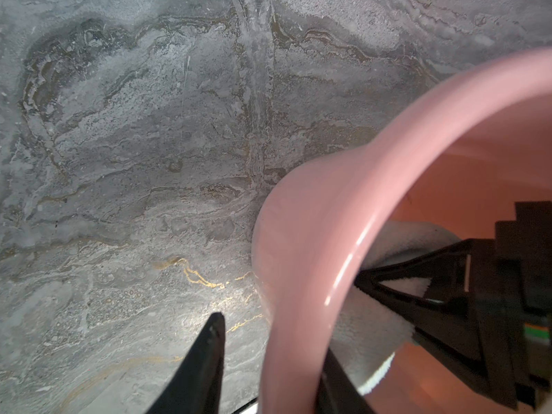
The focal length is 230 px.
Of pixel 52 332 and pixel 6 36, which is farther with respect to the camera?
pixel 52 332

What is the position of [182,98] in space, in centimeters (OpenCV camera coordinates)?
(-8.7, -9.4, 20.5)

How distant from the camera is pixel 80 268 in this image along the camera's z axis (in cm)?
19.6

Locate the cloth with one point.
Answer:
[364, 323]

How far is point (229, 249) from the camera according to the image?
22.8 centimetres

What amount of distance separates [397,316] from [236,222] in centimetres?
15.1

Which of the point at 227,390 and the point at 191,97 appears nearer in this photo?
the point at 191,97

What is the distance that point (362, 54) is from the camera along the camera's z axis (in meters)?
0.258

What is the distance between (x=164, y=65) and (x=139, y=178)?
3.84 inches

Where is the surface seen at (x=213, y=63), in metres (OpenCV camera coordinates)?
(-0.060, -0.127, 0.210)

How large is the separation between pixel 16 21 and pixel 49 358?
10.36 inches

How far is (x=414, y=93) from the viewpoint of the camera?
283 millimetres

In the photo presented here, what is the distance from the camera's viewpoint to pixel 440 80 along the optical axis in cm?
29.4

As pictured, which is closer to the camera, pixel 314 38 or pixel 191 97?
pixel 191 97

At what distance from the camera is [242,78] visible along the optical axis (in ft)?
0.721

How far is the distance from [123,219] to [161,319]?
95 mm

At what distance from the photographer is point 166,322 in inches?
8.61

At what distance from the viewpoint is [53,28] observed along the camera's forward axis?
170 mm
